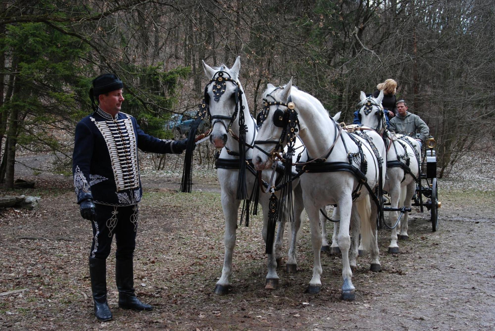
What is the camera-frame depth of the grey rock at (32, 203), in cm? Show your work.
Opposite edges: (21, 203), (39, 203)
True span across the line of sight ≈ 37.3 cm
Span in the image = 39 − 21 = 18 px
Focal length ≈ 450 px
Depth = focal length × true span ÷ span in the image = 450 × 37.3 ÷ 18 = 932.5 cm
